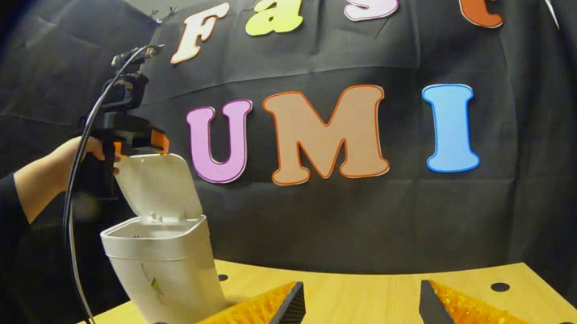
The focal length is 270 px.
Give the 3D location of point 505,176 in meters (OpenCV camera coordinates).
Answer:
(0.594, 0.028, 0.558)

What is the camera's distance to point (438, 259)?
0.631m

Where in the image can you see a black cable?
[69, 238]

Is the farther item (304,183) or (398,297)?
(304,183)

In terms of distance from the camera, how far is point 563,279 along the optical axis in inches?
17.17

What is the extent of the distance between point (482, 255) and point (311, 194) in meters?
0.560

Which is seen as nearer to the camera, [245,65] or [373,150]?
[373,150]

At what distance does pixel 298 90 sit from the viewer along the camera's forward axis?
778 mm

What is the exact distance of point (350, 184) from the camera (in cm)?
72.3

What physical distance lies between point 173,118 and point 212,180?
35.1cm

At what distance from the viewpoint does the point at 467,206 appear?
0.602 m

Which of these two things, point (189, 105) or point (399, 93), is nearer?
point (399, 93)

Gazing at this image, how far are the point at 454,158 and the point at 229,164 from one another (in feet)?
2.251

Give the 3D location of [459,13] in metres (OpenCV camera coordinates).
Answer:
(0.497, -0.586, 0.610)

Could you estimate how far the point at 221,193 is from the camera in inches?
34.78

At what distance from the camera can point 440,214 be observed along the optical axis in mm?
632

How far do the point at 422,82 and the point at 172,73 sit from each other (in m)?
0.990

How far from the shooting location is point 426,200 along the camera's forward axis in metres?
0.647

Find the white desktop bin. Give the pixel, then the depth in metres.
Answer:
[165,275], 0.384 metres
